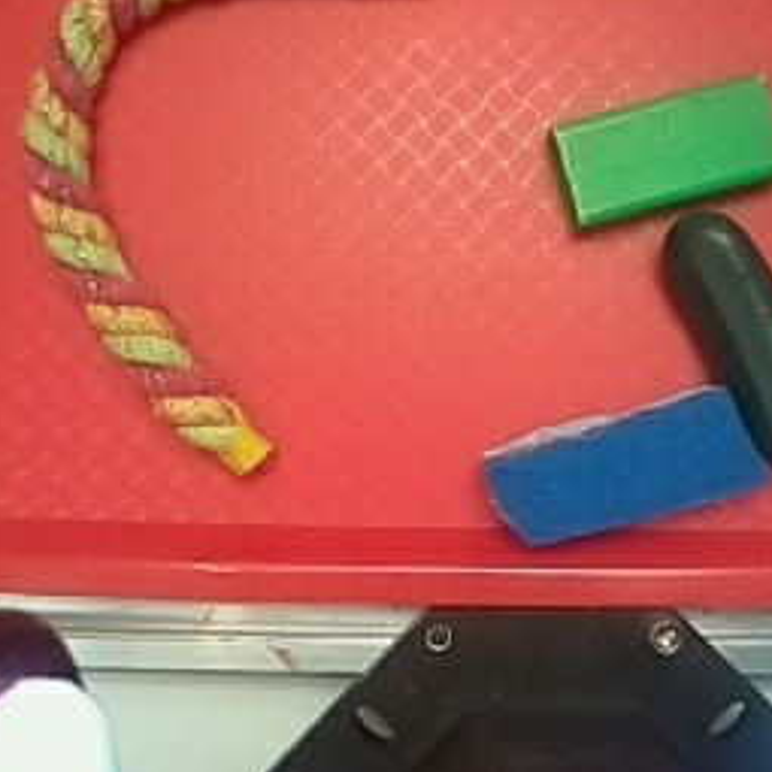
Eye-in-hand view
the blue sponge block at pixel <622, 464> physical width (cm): 3
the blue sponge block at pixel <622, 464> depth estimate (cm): 26
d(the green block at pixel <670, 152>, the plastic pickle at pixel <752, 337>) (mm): 56
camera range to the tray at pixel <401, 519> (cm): 28
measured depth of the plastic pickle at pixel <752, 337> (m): 0.25
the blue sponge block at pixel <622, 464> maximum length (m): 0.07
